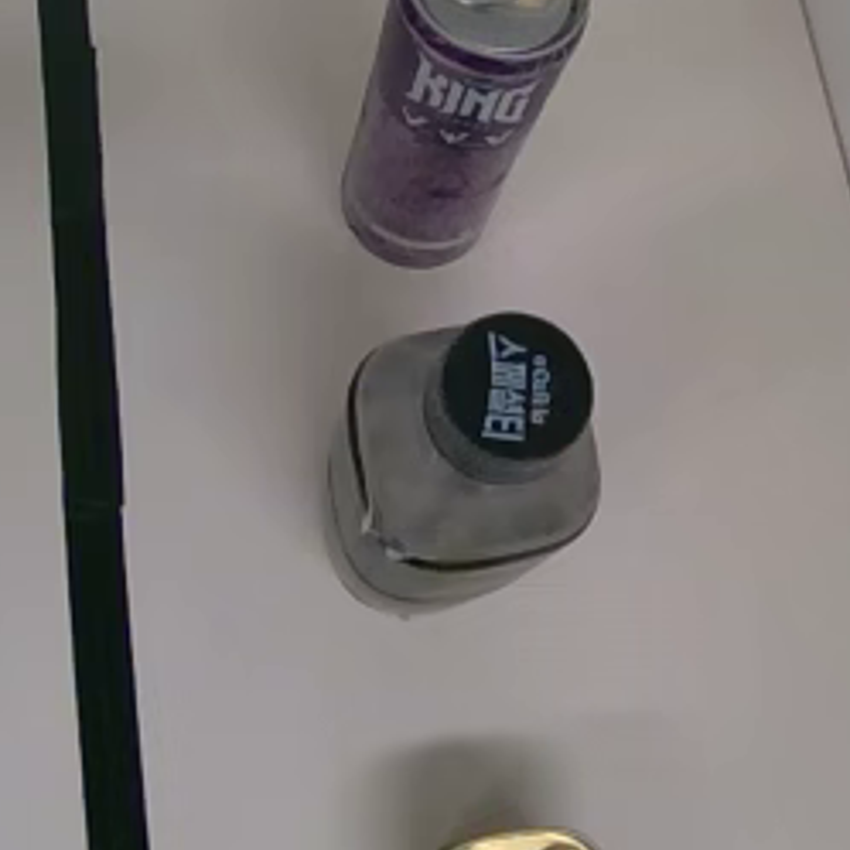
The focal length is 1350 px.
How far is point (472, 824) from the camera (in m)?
0.443
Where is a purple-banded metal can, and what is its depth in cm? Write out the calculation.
Pixel: (486, 25)
Edges: (376, 64), (541, 107)
Span in the image = √((541 − 376)² + (107 − 64)²) = 171 px
Real span ≈ 5.2 cm
Distance from the camera = focal length × real span ÷ span in the image = 1350 × 5.2 ÷ 171 = 41.1 cm
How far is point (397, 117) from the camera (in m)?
0.421
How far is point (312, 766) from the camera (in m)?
0.438
